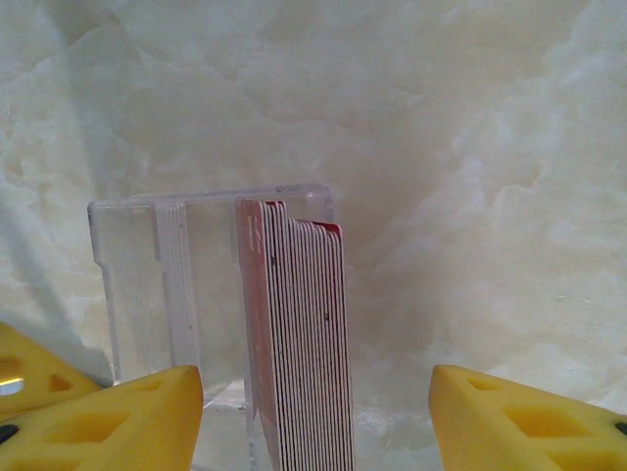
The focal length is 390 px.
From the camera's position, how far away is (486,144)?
0.157 metres

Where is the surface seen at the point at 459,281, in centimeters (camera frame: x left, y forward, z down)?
(-6.3, 16.5, 1.8)

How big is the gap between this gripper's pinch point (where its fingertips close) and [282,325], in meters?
0.017

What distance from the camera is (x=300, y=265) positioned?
0.098 m

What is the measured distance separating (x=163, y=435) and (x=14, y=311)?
0.209 metres

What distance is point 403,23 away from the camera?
0.519 feet

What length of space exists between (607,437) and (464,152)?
12.0cm

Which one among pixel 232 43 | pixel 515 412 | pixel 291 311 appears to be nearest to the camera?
pixel 515 412

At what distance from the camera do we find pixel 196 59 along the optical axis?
179 mm

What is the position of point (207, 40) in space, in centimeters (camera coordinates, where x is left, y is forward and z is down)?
(4.9, 17.7, -9.2)

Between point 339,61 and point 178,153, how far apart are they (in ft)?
0.286

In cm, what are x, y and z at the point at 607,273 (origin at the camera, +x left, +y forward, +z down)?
(-11.8, 15.2, 1.3)

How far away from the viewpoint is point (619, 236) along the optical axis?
0.492ft

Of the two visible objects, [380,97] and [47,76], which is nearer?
[380,97]

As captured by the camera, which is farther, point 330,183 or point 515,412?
point 330,183

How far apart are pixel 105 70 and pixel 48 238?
0.096 m

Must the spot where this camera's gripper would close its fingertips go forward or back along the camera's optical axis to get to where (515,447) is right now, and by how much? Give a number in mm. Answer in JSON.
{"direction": "back", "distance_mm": 35}

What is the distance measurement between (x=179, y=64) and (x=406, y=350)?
17.0cm

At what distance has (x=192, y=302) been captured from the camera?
0.195m

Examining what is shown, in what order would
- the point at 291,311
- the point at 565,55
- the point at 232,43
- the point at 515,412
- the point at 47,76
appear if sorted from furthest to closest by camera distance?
the point at 47,76 > the point at 232,43 > the point at 565,55 > the point at 291,311 > the point at 515,412

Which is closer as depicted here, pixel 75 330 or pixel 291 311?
pixel 291 311

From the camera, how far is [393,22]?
15.9 cm

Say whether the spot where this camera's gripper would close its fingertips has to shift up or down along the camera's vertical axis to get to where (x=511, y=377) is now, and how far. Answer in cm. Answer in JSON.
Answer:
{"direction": "down", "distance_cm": 2.4}

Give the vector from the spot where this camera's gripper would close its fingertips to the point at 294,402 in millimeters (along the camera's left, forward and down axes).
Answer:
(6, 9, 8)

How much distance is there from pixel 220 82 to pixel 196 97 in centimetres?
1.4

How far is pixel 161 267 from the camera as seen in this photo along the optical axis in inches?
7.74

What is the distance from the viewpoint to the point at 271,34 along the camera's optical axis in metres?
0.170
